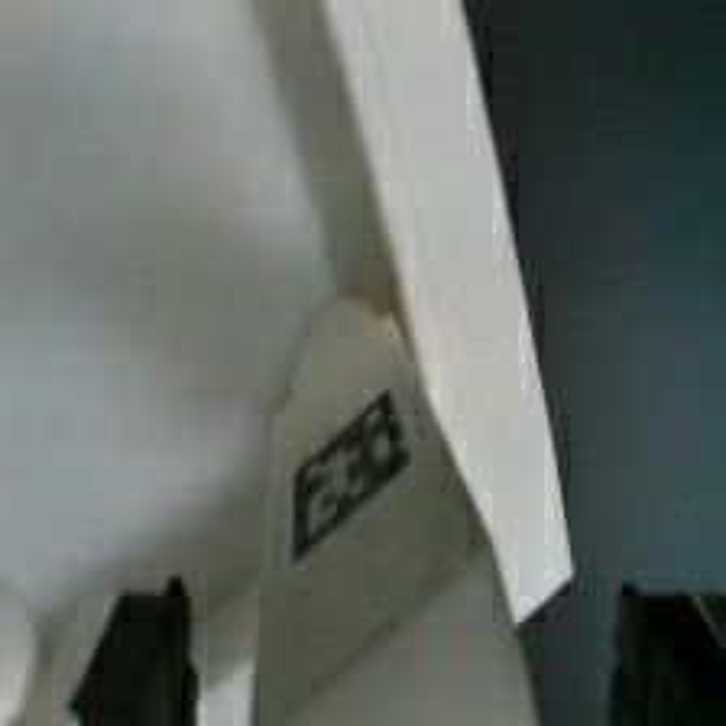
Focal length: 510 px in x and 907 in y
The distance between the lens and the point at (597,225) is 15.8 cm.
From the look of it, the point at (458,179) is 12.1 cm from the camera.
The point at (228,384) is more remote from the camera than the point at (448,267) by 2.4 cm.
From where the picture was taken, the point at (474,387) is about 12.9 cm away.
From the lens, the point at (510,163) is about 15.1 cm away.
The point at (85,118) appears at a camera distance of 13.1 cm.
